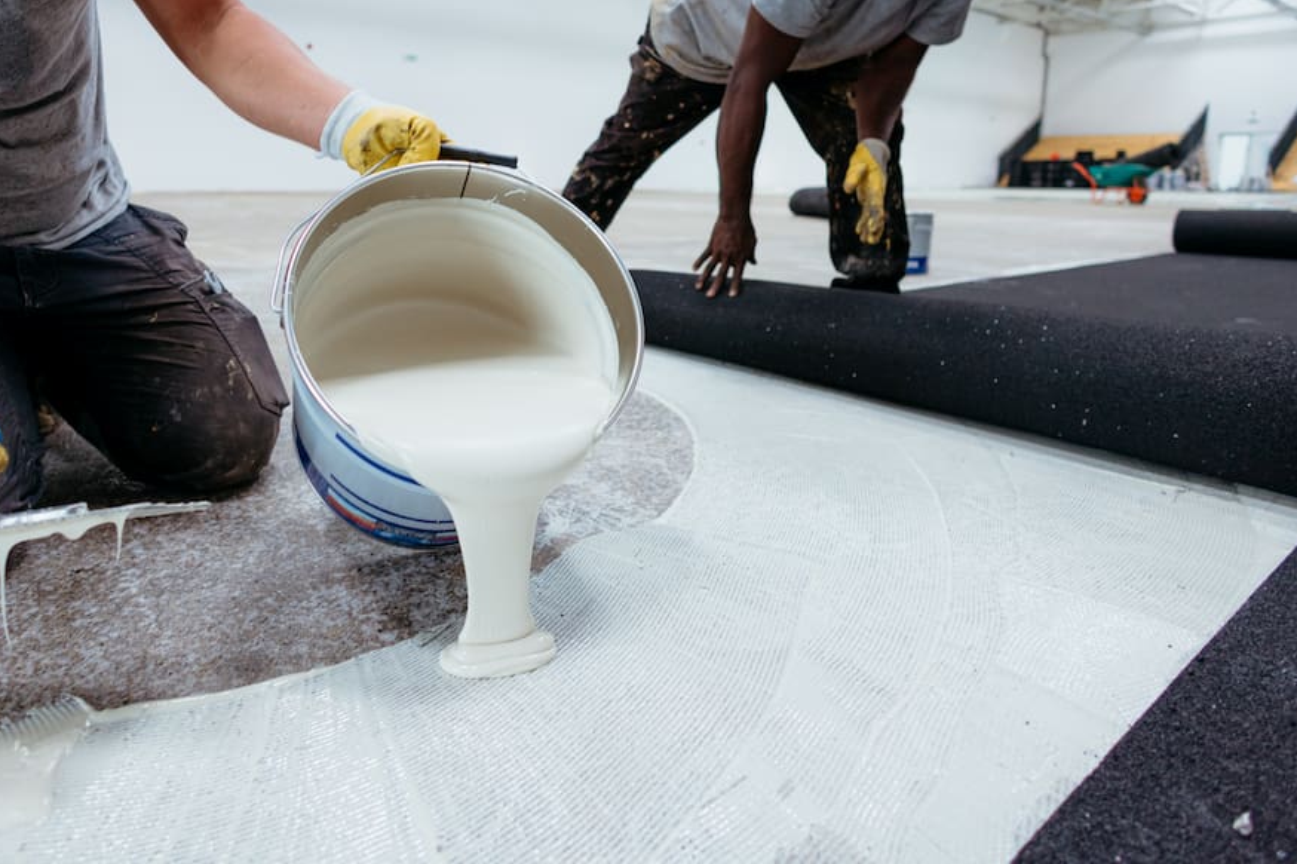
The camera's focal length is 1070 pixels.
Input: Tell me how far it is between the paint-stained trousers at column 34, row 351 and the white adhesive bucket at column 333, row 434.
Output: 554 millimeters
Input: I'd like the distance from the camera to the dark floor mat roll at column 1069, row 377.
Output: 1321 millimeters
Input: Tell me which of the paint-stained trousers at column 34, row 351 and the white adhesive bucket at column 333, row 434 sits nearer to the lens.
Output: the white adhesive bucket
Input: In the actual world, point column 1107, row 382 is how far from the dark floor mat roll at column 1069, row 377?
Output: 47 millimeters
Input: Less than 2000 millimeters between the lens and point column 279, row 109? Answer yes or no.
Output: yes
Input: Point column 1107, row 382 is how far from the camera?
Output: 1283 millimeters
